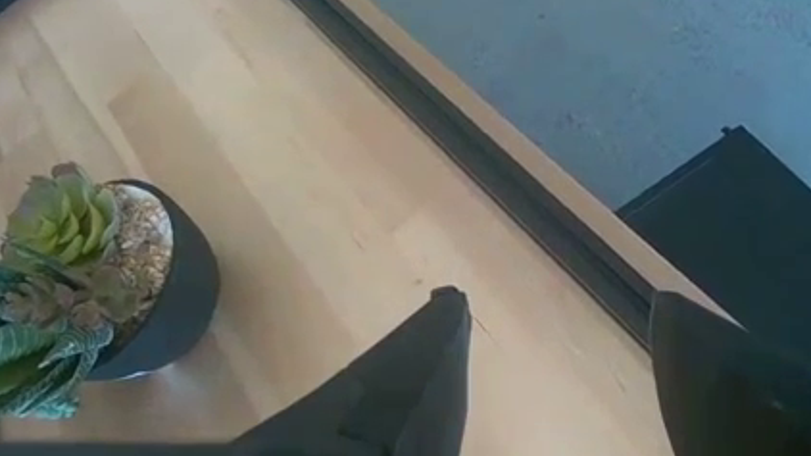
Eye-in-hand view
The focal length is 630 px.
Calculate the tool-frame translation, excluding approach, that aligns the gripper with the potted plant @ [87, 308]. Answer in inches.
left: 7.3 in / down: 2.7 in
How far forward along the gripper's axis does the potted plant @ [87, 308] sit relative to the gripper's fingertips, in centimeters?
13.9 cm
